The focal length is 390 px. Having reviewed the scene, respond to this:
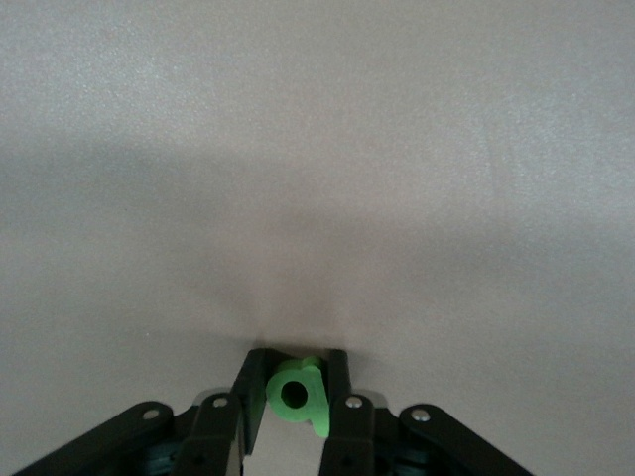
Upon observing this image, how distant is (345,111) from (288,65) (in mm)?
26

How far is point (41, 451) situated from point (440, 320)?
181 mm

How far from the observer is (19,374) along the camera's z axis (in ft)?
0.530

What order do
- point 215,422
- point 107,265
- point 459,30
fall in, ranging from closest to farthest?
point 215,422
point 459,30
point 107,265

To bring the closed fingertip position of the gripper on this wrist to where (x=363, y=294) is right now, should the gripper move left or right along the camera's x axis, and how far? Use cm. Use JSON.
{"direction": "right", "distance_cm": 2.7}

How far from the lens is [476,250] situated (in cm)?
14.6

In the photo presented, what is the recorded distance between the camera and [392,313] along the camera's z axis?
151 millimetres

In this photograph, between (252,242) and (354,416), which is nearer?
(354,416)

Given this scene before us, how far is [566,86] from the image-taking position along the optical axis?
0.134 metres

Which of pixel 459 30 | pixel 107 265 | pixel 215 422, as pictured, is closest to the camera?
pixel 215 422

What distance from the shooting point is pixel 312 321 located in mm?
153

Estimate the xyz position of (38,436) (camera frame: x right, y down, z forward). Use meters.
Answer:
(-0.123, 0.085, 0.167)

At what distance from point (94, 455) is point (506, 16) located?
17.9 centimetres

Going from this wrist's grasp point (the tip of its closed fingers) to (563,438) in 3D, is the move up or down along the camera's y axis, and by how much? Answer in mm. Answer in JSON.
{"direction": "down", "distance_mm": 20}

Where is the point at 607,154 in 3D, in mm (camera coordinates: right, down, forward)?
(104, -32, 137)

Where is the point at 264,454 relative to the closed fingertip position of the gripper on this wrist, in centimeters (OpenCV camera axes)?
(-1.4, 2.9, 0.1)

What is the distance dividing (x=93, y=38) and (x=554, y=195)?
0.177 metres

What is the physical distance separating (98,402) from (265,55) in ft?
0.514

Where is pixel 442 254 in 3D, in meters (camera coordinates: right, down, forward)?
(0.046, 0.005, 0.146)

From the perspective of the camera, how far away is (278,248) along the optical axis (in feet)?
0.487

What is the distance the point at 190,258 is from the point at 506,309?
125 mm

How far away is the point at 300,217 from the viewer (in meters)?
0.146

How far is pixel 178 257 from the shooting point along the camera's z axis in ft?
0.493

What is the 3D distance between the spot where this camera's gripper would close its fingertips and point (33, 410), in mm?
114

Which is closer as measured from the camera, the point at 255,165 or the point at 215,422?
the point at 215,422

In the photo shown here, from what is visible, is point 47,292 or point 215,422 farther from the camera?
point 47,292

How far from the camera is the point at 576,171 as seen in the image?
139 millimetres
